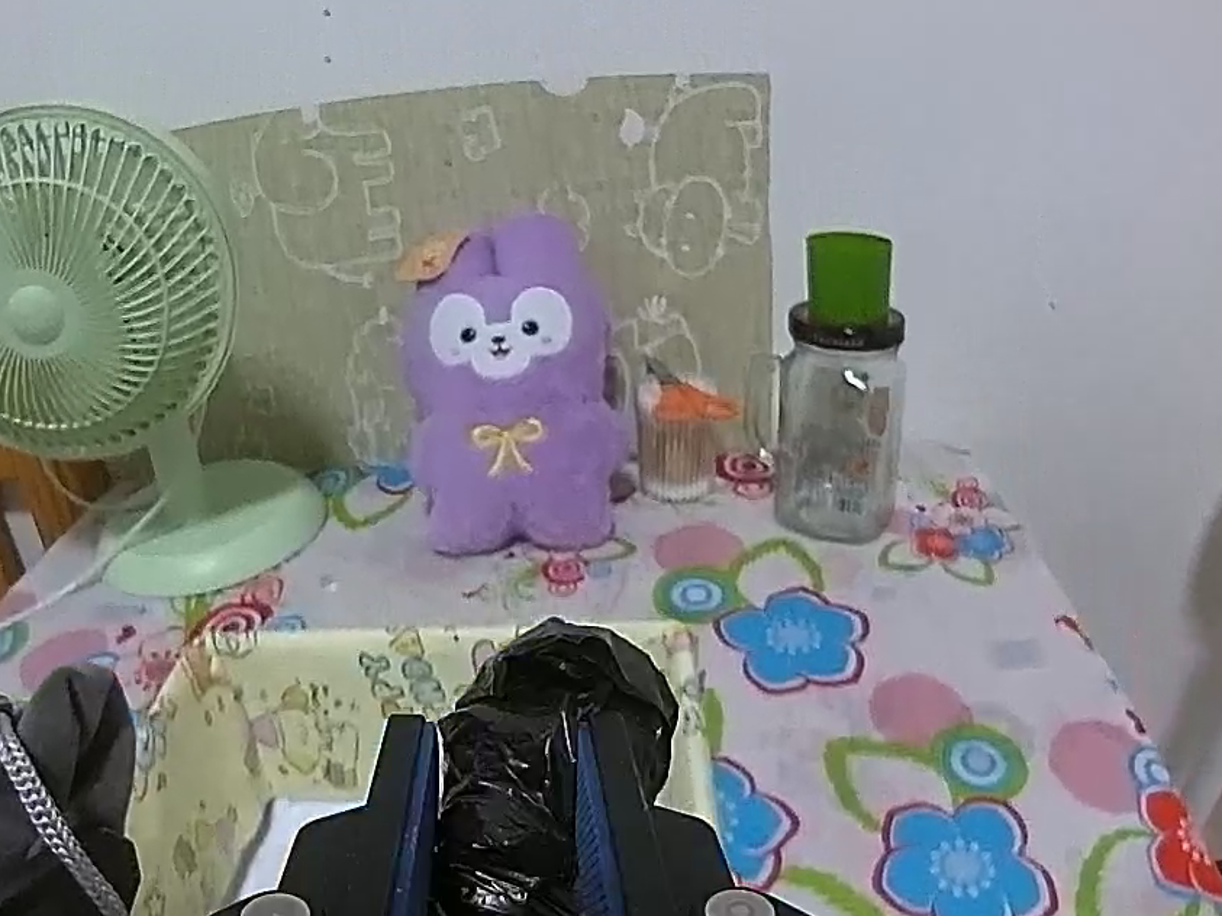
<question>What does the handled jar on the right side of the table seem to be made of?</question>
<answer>Clear glass</answer>
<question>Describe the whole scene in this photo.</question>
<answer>A table with a colorful floral cloth stands against a pale wall, holding a light green fan, a purple plush toy, a container of thin sticks and a clear jar with a green item on top. Behind them is a brownish panel with white cartoon animal outlines. In the foreground, gripper jaws are around a crumpled black plastic bag over a pale yellow patterned bin.</answer>
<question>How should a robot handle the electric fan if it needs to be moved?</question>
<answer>Hold it by its base or stand, keep clear of the blades, and watch out for the cord.</answer>
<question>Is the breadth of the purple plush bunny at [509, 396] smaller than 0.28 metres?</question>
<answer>yes</answer>
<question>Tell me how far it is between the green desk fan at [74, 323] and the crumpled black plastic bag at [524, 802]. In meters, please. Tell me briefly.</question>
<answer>Close to 0.415 metres.</answer>
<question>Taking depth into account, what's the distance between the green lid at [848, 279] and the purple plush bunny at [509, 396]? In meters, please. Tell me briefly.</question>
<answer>That's roughly 0.214 metres.</answer>
